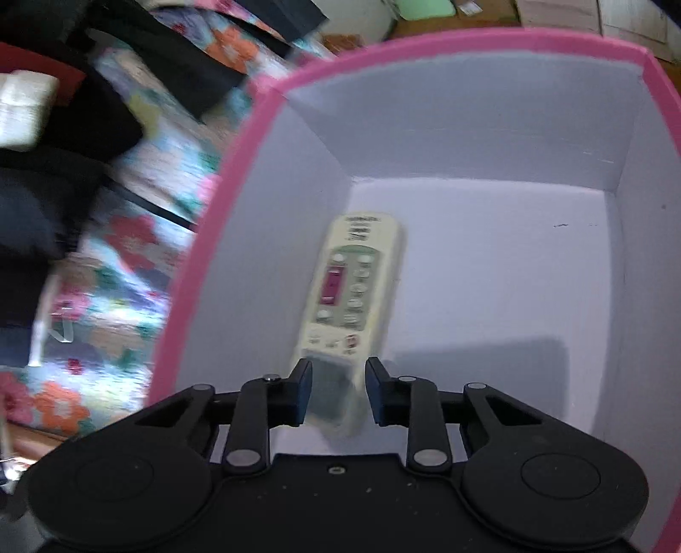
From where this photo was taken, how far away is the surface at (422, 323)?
183 millimetres
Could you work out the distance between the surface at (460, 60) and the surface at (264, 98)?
119 millimetres
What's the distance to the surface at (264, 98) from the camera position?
168 millimetres
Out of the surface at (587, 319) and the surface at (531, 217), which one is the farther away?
the surface at (531, 217)
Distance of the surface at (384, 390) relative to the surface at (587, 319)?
121 millimetres
